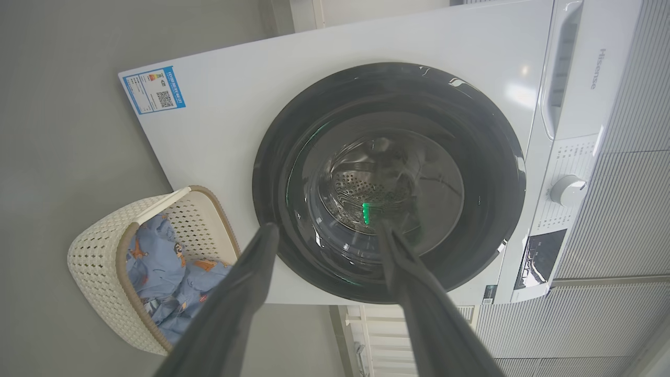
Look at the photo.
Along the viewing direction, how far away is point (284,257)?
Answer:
Approximately 0.558 meters.
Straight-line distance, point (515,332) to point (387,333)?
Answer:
Close to 1.044 meters.
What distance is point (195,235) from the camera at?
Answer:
Point (195,235) sits about 0.558 meters away.
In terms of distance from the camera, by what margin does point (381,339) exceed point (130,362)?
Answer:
1.630 meters.
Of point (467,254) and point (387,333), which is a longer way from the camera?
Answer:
The farther one is point (387,333).
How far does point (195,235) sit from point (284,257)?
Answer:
Roughly 0.200 meters in a straight line.
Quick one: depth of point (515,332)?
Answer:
Approximately 2.048 meters.
